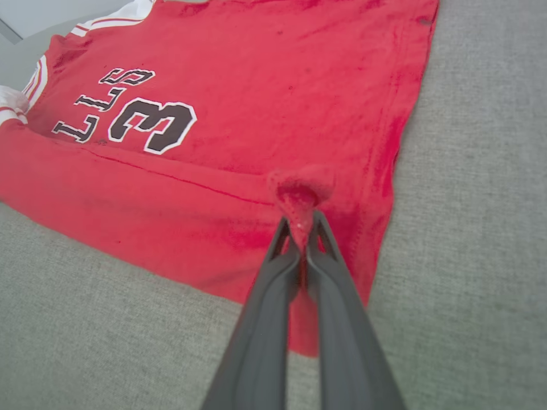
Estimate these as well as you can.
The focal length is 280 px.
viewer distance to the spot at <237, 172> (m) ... 0.16
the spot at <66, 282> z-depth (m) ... 0.19
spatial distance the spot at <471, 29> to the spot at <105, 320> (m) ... 0.29
